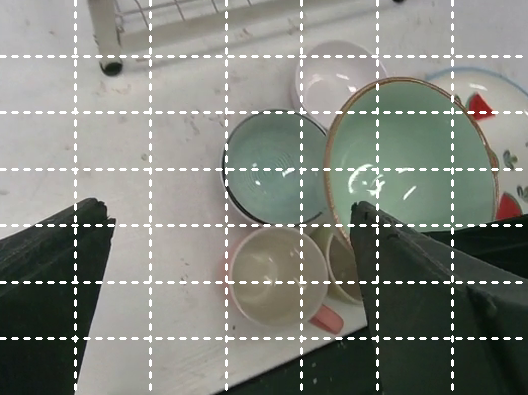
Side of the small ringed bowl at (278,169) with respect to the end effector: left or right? right
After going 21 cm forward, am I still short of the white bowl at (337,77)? yes
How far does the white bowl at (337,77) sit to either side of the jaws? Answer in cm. 11.3 cm to the right
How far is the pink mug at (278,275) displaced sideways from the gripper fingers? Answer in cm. 3.9 cm to the right
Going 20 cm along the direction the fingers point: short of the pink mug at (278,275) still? no
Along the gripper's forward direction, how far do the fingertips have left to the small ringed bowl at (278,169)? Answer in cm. 18.5 cm
